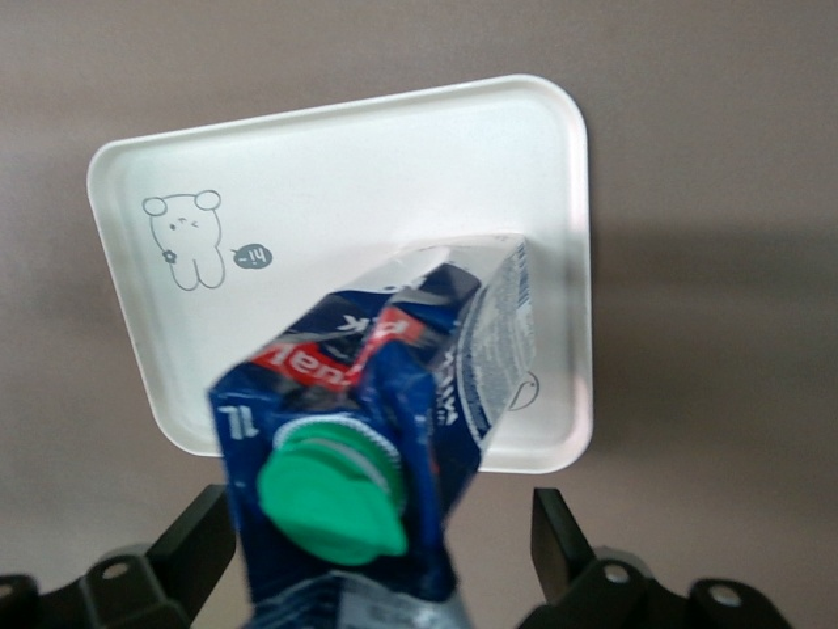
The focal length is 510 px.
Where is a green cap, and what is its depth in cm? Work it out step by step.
Pixel: (330, 488)
Opposite edges: (274, 450), (406, 541)
Size in the image = √((406 - 274)² + (541 - 450)²) = 160 px
Real size ≈ 3.4 cm
Depth = focal length × real size / size in the image = 510 × 3.4 / 160 = 10.8 cm
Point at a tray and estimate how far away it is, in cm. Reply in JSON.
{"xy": [269, 210], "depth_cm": 30.6}
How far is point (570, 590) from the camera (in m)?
0.102
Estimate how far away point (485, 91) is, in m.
0.253
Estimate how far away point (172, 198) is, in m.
0.322
